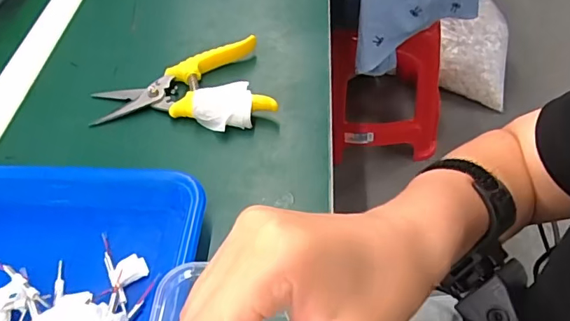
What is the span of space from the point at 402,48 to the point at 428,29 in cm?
6.6

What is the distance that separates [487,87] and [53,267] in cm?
132.9

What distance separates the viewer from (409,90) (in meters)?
1.50

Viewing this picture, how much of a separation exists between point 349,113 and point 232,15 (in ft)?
3.28

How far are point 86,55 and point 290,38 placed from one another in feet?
0.71

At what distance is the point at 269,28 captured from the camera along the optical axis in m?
0.52

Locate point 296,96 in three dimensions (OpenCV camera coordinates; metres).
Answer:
(0.011, -0.062, 0.452)

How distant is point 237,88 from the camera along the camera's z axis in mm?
427

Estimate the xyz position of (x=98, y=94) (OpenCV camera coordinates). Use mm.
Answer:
(-182, -64, 456)

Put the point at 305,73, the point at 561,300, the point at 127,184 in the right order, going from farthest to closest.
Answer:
1. the point at 305,73
2. the point at 127,184
3. the point at 561,300

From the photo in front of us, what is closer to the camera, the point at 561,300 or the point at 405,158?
the point at 561,300

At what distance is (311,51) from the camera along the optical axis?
490 mm

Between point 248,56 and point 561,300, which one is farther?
point 248,56

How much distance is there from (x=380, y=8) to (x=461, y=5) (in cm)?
22.0

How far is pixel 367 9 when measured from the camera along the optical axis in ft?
3.06

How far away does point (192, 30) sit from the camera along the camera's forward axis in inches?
20.98

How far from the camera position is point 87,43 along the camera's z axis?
1.676 feet

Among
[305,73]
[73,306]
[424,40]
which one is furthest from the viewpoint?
[424,40]

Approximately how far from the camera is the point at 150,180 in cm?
35.3

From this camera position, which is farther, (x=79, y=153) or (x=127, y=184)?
(x=79, y=153)

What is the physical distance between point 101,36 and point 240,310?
441 millimetres

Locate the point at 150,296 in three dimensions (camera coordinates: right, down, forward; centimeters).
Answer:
(-9.1, 9.1, 31.5)

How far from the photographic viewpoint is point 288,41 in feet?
1.67
